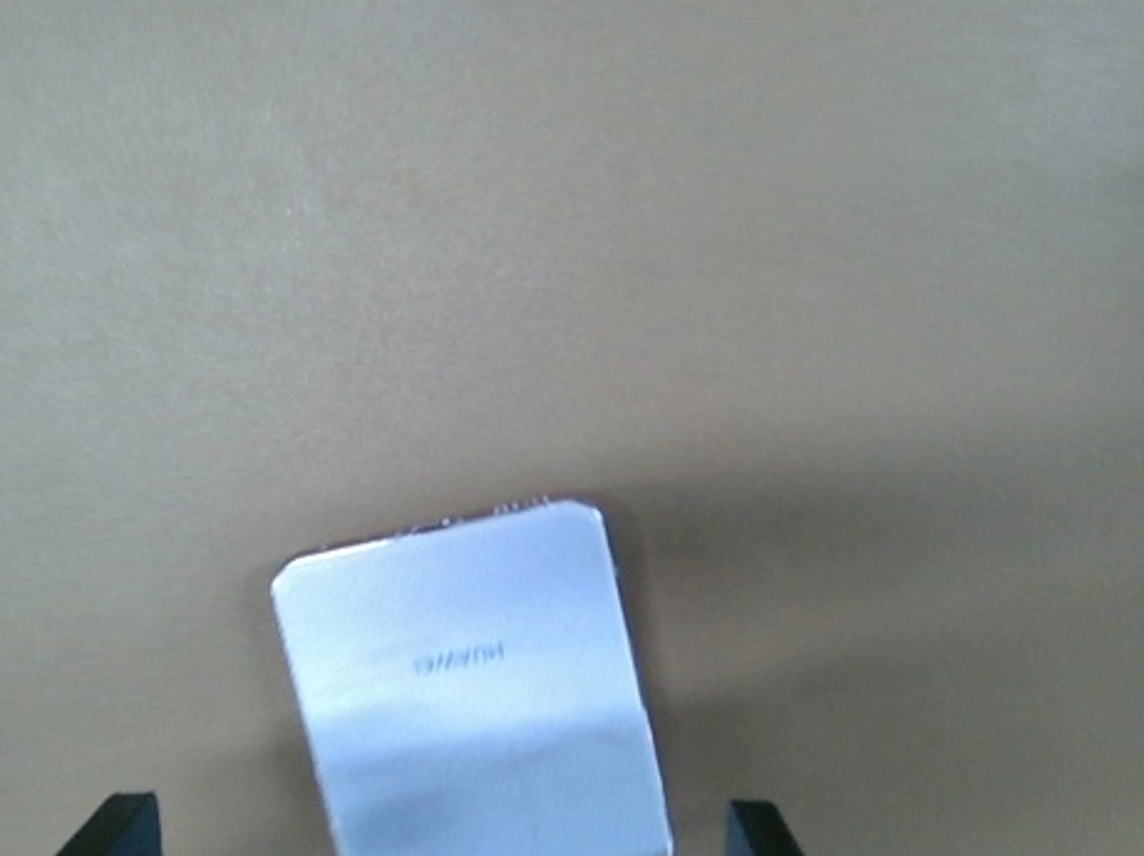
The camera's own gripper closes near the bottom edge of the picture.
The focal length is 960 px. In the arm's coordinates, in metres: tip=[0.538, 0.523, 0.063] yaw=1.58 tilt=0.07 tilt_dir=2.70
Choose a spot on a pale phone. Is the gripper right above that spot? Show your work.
Pale phone: at (475, 708)
Where the gripper would land: (457, 735)
Offset right in the picture ≈ 0.004 m
Offset up in the picture ≈ 0.006 m
Picture right, in the arm's axes = (cos(yaw), sin(yaw)) = (cos(1.58), sin(1.58)) = (-0.009, 1.000)
Picture up, in the arm's axes = (-sin(yaw), cos(yaw)) = (-1.000, -0.009)
Move = offset right × picture right + offset up × picture up = 0.004 × (-0.009, 1.000) + 0.006 × (-1.000, -0.009) = (-0.006, 0.004) m
Goal = tip + move = (0.538, 0.523) + (-0.006, 0.004) = (0.532, 0.527) m
Distance to move = √((-0.006)² + 0.004²) = 0.007 m
Lined up (within 0.02 m)? 0.007 < 0.02, so yes
